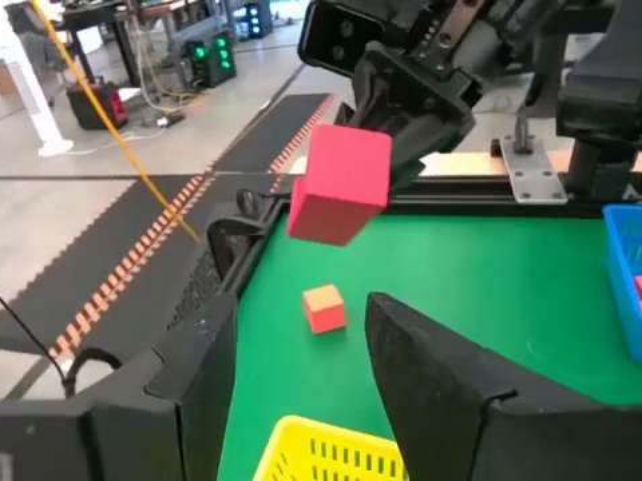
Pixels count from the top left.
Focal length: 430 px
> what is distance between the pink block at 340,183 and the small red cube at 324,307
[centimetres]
24.5 centimetres
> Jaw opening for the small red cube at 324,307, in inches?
1.4 inches
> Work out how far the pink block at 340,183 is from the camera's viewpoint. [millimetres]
157 millimetres
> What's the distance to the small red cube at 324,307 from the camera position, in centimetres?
38.7 centimetres
